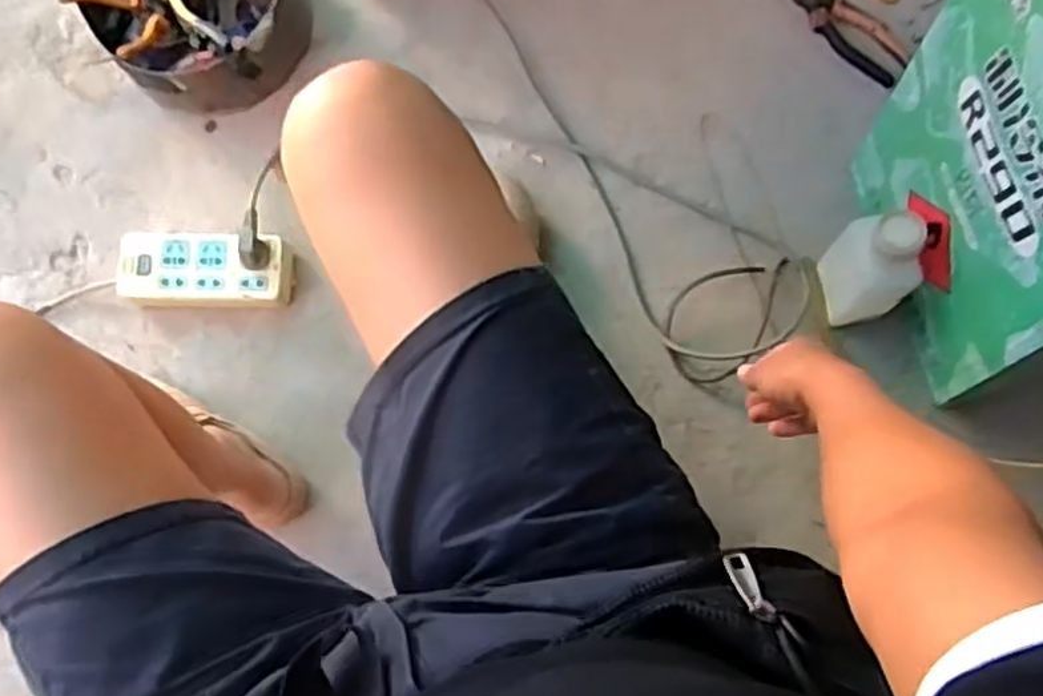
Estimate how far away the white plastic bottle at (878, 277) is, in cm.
88.4
